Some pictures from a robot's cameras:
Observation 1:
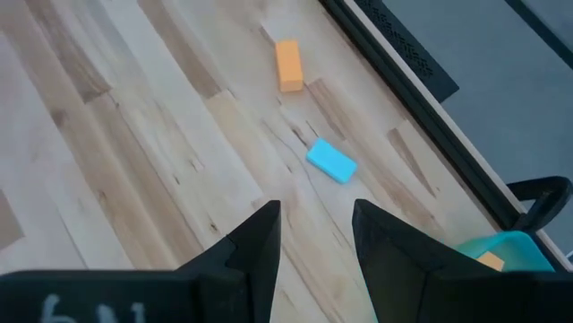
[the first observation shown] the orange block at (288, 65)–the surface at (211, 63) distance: 11.3 cm
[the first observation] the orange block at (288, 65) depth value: 38.0 cm
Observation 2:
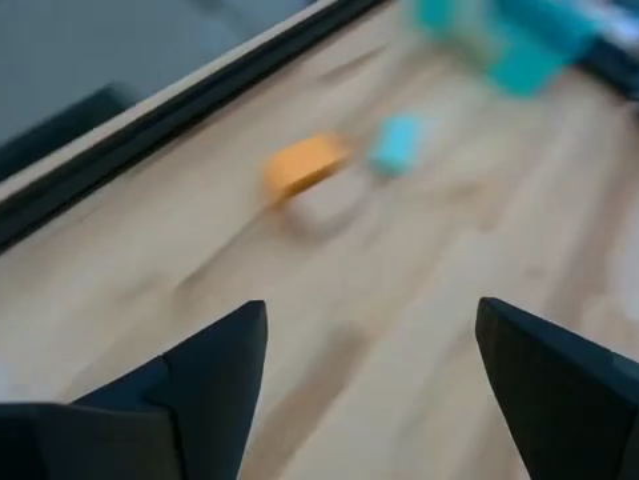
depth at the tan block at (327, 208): 32.3 cm
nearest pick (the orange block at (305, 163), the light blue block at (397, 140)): The orange block
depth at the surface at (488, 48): 46.7 cm
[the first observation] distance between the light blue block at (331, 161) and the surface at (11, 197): 39.8 cm
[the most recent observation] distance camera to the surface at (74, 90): 137.2 cm
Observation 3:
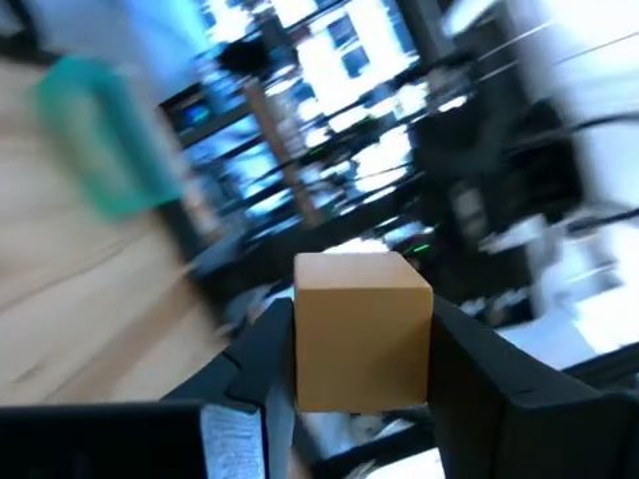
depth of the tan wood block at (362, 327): 9.5 cm
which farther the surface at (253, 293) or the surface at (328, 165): The surface at (328, 165)
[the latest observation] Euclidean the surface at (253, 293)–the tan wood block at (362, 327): 59.2 cm
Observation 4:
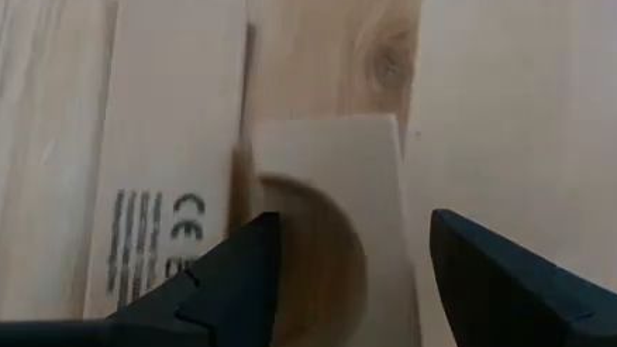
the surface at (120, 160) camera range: 10.5 cm
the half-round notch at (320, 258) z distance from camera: 10.9 cm
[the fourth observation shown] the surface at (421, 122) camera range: 12.4 cm
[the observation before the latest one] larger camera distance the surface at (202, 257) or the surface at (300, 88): The surface at (300, 88)
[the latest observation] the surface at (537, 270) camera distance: 7.4 cm
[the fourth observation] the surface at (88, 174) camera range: 11.5 cm
